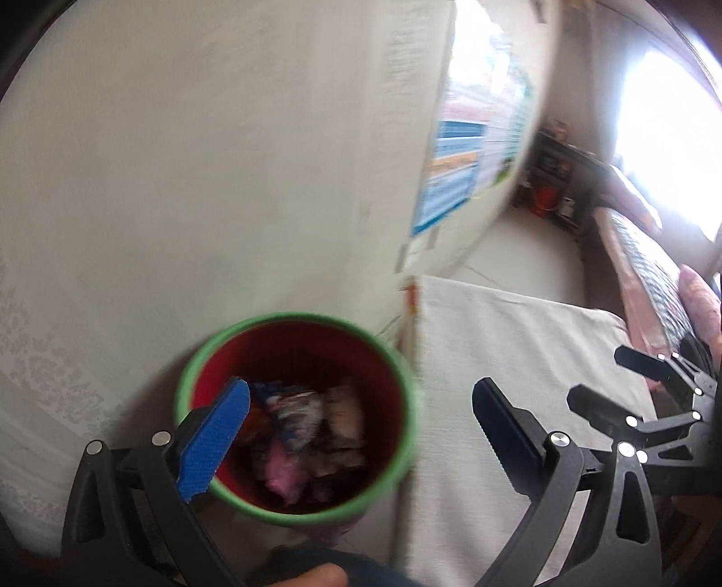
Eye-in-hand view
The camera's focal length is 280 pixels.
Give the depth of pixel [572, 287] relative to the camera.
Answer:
roughly 1296 millimeters
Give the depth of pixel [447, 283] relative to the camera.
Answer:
roughly 446 millimeters
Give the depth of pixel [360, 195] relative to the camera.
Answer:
roughly 395 millimeters
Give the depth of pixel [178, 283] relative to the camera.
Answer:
roughly 229 millimeters
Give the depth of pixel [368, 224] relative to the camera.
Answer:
roughly 457 millimeters
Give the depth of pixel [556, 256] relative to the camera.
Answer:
roughly 1521 millimeters
